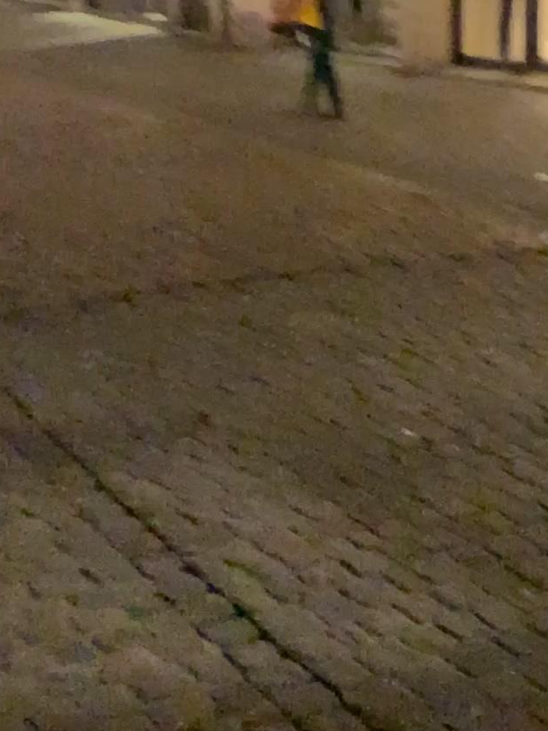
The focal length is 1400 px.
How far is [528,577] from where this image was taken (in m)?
2.82

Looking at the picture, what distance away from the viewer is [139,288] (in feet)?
16.4

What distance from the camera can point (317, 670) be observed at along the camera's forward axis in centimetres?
253

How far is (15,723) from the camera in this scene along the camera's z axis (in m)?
2.38

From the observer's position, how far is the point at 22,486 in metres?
3.39

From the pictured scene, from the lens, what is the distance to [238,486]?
11.0 ft

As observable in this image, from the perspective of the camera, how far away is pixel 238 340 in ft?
14.5
